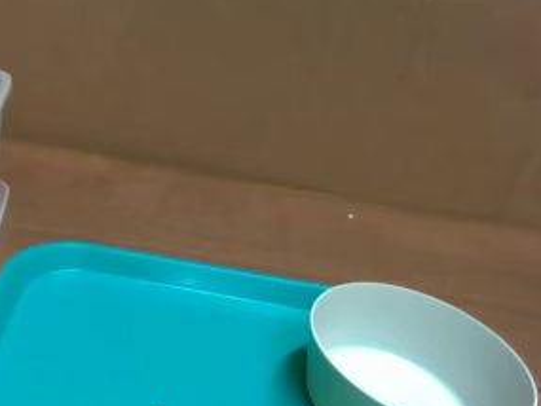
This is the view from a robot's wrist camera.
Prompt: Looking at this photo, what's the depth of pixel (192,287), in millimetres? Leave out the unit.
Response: 423

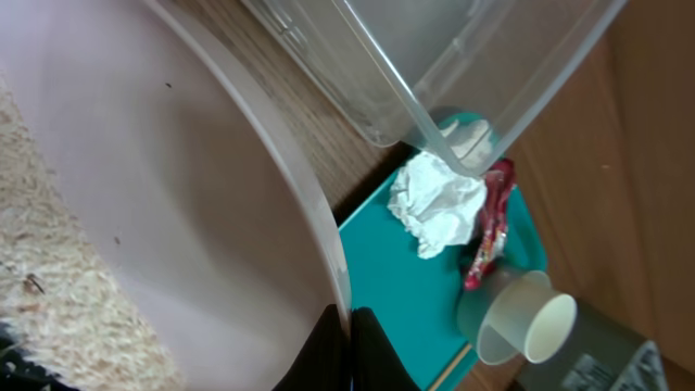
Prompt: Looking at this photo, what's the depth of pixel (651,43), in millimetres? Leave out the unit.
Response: 371

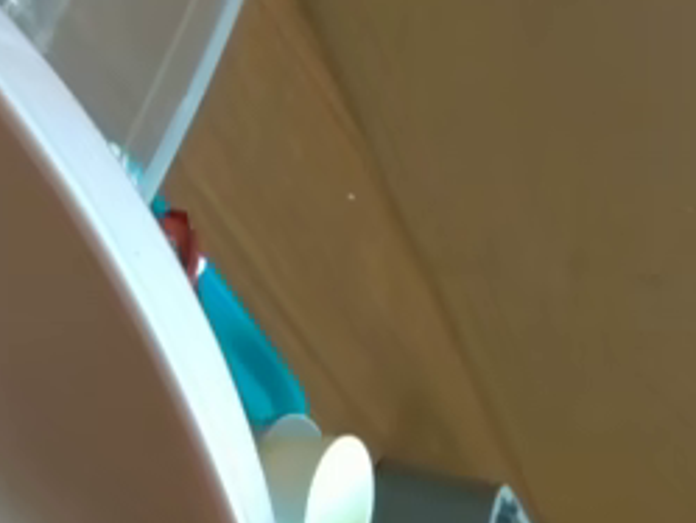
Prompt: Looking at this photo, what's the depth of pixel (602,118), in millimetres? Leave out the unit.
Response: 601

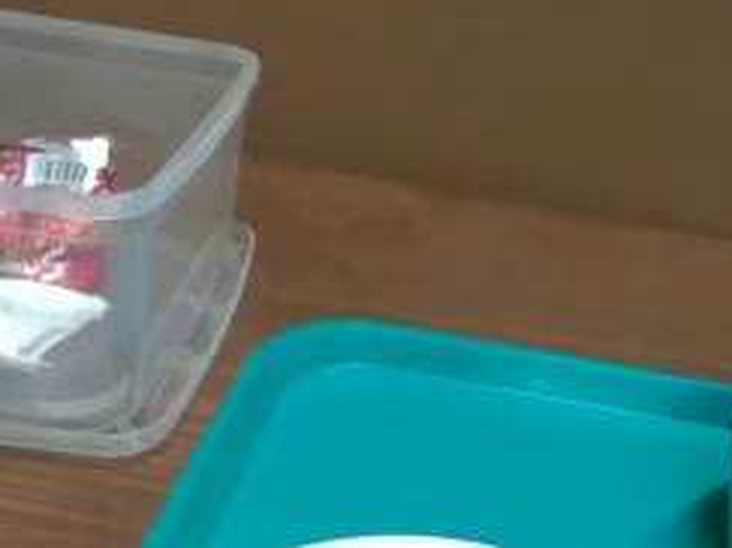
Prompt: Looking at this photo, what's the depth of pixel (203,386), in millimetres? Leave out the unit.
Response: 412

